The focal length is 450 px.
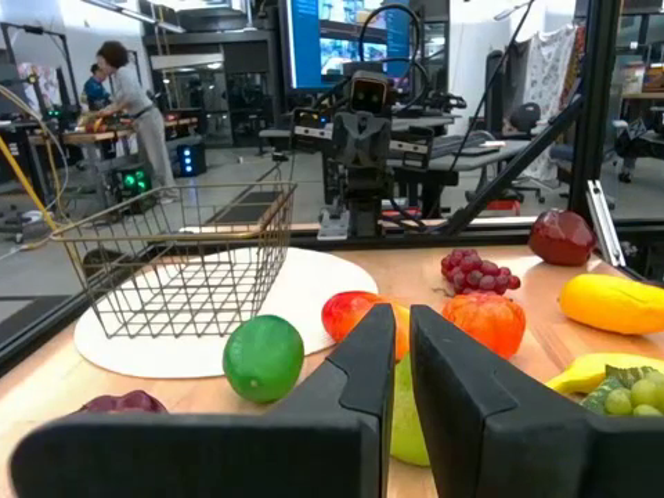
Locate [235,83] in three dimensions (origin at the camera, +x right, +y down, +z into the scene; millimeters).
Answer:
(-1147, -1986, 5464)

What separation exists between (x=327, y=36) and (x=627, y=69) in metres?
5.36

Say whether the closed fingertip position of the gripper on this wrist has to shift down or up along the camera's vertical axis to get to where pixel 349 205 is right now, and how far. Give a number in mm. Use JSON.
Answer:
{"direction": "up", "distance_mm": 94}

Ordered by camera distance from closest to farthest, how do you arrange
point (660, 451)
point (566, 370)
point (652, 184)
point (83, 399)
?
point (660, 451)
point (566, 370)
point (83, 399)
point (652, 184)

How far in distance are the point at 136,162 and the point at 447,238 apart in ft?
15.75

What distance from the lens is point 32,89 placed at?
13.769 feet

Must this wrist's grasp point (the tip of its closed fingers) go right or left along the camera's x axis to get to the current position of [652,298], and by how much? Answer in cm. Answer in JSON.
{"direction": "right", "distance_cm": 29.9}

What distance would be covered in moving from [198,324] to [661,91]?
5.90 m

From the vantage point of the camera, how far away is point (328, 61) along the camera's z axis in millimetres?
1445

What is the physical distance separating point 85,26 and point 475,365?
617.4 cm

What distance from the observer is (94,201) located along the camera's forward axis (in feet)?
15.28

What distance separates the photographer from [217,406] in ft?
1.27

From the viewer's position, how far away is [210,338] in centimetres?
49.5

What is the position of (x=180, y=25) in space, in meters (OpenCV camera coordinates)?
(-1.762, -2.610, 5.332)

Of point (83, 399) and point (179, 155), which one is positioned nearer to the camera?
point (83, 399)

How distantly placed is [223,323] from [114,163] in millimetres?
4766

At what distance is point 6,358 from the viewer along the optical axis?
1.511 feet

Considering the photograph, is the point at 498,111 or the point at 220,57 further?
the point at 220,57

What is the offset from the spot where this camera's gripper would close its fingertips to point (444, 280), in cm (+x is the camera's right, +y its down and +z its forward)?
(14.1, 2.3, 50.6)

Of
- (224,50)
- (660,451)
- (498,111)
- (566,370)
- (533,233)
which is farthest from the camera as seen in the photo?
(224,50)

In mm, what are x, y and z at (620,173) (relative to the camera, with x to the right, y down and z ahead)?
(3377, -883, 5028)

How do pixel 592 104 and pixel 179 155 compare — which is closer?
pixel 592 104

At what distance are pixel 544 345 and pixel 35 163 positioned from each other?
486.1 centimetres

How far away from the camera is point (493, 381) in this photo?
67 mm

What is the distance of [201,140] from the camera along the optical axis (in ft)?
18.16

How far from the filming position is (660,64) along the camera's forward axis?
4.94 metres

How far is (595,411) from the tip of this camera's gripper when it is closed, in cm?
25.9
